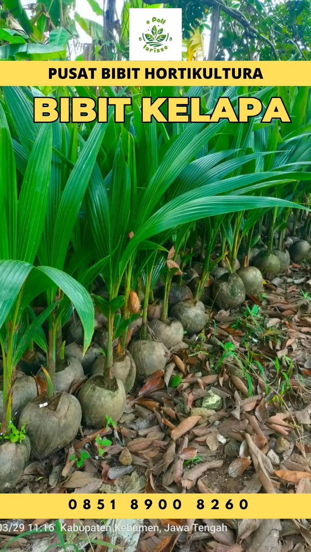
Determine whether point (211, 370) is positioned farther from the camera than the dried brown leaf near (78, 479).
Yes.
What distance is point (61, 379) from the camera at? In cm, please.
Looks like 169.9cm.
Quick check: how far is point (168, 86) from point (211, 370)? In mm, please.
About 1569mm apart.
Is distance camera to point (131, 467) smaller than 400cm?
Yes.
